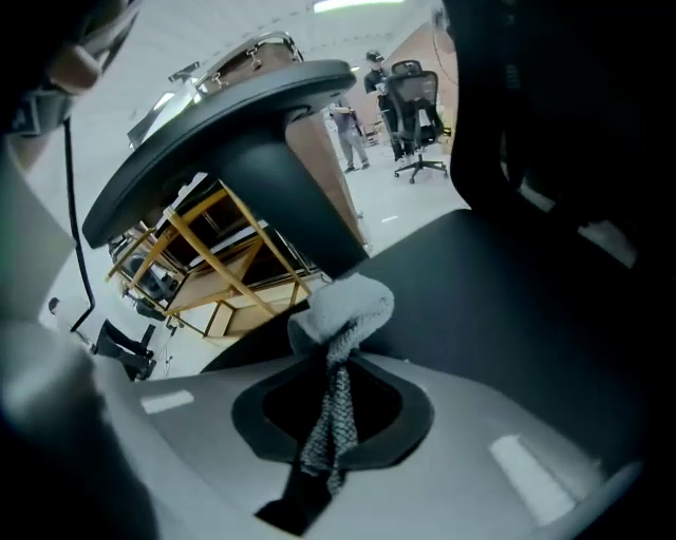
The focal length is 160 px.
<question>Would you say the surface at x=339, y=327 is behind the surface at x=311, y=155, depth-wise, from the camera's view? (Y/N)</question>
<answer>N</answer>
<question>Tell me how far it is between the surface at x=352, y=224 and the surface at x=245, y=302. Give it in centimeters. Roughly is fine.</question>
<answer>83 cm</answer>
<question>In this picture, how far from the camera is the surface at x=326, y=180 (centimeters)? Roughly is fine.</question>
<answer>51 cm</answer>
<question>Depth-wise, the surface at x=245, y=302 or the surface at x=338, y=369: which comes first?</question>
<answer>The surface at x=338, y=369</answer>
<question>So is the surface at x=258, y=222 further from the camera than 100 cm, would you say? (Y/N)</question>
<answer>N</answer>
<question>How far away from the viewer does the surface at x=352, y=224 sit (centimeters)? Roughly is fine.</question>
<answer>64 cm</answer>
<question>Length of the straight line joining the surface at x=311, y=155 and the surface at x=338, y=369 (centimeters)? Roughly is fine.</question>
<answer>57 cm</answer>
